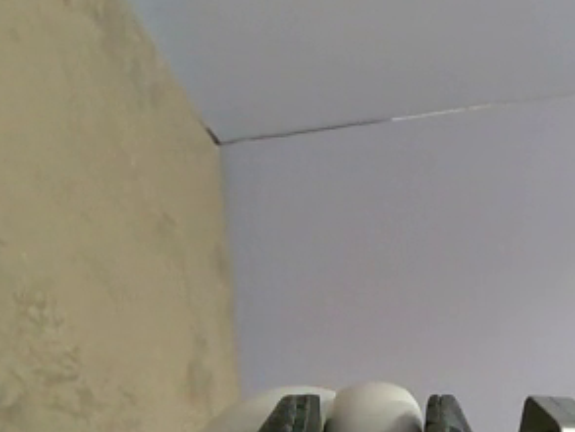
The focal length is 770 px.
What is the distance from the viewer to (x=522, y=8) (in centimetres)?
76.2

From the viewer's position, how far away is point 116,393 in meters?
0.507

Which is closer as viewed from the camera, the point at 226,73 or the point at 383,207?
the point at 226,73

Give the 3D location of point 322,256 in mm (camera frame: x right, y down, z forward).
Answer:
(43, 48, 907)

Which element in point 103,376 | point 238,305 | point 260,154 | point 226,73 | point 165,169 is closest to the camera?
point 103,376

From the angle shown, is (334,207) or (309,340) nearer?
(309,340)

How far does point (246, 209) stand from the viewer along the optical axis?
37.19 inches

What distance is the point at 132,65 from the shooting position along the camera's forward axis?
0.663m

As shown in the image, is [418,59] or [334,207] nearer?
[418,59]

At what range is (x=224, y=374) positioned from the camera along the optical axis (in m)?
0.785

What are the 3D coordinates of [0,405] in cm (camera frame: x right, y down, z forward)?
(-13.1, 8.8, 37.2)

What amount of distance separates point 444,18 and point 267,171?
0.981 ft

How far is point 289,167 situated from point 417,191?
6.27 inches

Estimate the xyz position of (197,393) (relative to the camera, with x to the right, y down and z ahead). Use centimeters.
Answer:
(-7.8, 15.6, 67.9)

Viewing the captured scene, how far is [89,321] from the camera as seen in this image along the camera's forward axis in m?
0.486

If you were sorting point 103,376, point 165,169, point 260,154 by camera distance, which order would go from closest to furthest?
point 103,376 < point 165,169 < point 260,154

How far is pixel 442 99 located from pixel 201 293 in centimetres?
38.4

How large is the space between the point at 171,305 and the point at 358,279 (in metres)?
0.297

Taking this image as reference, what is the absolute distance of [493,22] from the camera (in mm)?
781

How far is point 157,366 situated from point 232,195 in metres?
0.387

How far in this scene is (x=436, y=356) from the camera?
0.843 m

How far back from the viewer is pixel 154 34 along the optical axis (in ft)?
2.489

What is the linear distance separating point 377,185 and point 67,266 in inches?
20.59
